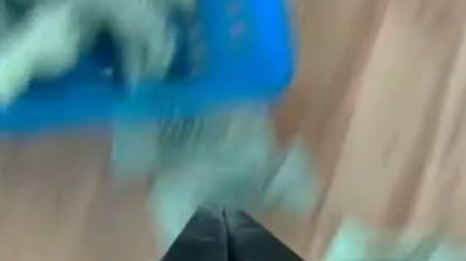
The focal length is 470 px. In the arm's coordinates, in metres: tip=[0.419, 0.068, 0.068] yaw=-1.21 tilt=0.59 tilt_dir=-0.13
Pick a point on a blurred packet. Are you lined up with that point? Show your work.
Blurred packet: at (202, 168)
Spot straight below the gripper: (157, 231)
Gap right in the picture ≈ 0.016 m
Gap up in the picture ≈ 0.024 m
Picture right, in the arm's axes = (cos(yaw), sin(yaw)) = (cos(-1.21), sin(-1.21)) = (0.353, -0.936)
Picture up, in the arm's axes = (-sin(yaw), cos(yaw)) = (0.936, 0.353)
Move = gap right * picture right + gap up * picture up = 0.016 * (0.353, -0.936) + 0.024 * (0.936, 0.353) = (0.028, -0.007) m
New position = tip + move = (0.419, 0.068) + (0.028, -0.007) = (0.447, 0.061) m
Length of the move = sqrt(0.028^2 + (-0.007)^2) = 0.029 m
Lined up (within 0.02 m)? 0.029 >= 0.02, so no
